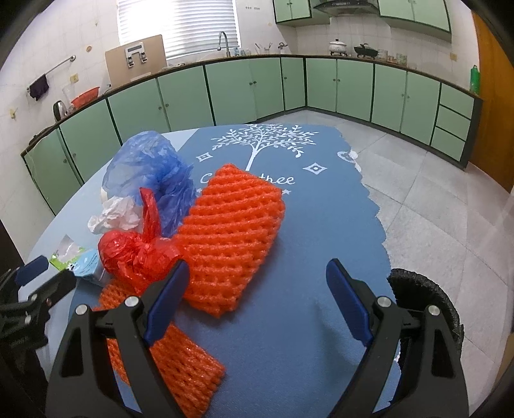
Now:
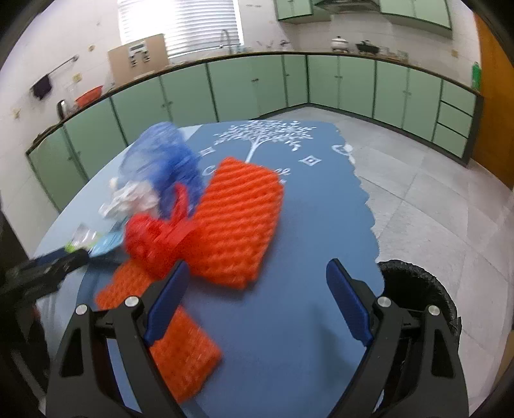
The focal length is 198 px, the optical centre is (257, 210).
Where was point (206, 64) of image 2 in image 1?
[204, 67]
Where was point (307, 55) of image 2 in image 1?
[305, 58]
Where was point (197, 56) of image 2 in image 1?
[195, 58]
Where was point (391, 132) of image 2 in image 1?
[389, 136]
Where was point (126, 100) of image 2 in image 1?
[122, 102]
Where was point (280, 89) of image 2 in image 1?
[277, 93]
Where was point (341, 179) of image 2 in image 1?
[348, 189]
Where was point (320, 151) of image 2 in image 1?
[324, 158]
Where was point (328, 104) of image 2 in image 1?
[326, 107]
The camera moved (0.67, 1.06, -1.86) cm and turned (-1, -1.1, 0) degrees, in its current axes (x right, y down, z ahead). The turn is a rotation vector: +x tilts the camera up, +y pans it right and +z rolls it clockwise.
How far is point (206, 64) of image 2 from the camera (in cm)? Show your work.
Same point in image 1: (204, 67)
Lens distortion: too large to triangulate
Depth ≈ 133.3 cm
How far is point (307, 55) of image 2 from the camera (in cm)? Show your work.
Same point in image 1: (305, 58)
Lens distortion: too large to triangulate
Depth ≈ 183.3 cm
